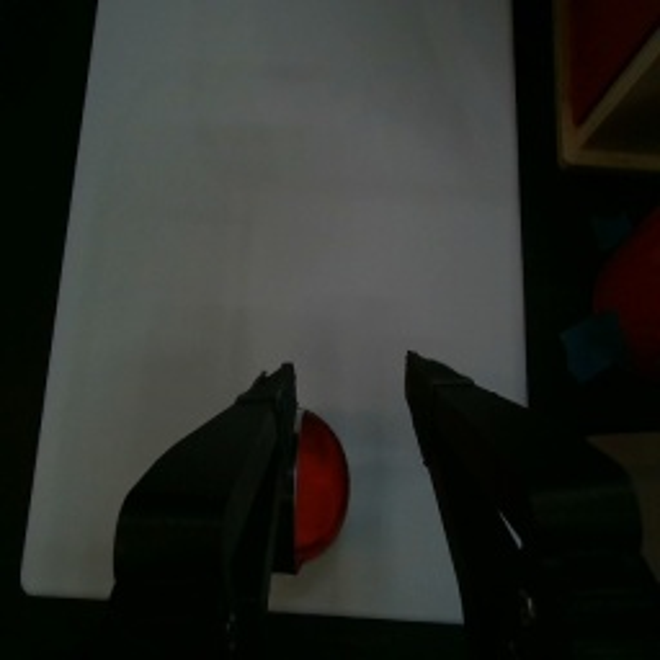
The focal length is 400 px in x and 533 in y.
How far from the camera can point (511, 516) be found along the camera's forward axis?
77 mm

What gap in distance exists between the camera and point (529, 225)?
249 mm

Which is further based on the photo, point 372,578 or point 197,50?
point 197,50

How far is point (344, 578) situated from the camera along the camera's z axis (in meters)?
0.215

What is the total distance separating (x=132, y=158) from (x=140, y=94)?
0.035m

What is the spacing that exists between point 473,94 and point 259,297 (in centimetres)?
17.1

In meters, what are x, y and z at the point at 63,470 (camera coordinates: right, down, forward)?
(-0.147, 0.058, 0.222)

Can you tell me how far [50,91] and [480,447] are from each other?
0.305 meters

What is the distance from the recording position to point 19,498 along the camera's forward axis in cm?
21.9

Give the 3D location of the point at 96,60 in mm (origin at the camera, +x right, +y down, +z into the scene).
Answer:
(-152, -133, 263)

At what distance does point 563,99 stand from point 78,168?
31.0 centimetres

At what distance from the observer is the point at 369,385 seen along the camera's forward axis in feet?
0.760

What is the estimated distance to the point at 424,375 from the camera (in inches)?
4.88

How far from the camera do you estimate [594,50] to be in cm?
23.8

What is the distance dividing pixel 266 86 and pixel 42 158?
0.477 ft

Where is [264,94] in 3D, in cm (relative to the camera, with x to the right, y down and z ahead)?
(-4.1, -11.5, 26.0)

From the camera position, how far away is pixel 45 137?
254 mm

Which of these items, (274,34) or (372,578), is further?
(274,34)

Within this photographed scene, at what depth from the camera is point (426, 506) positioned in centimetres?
22.2

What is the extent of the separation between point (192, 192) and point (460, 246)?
0.547 feet
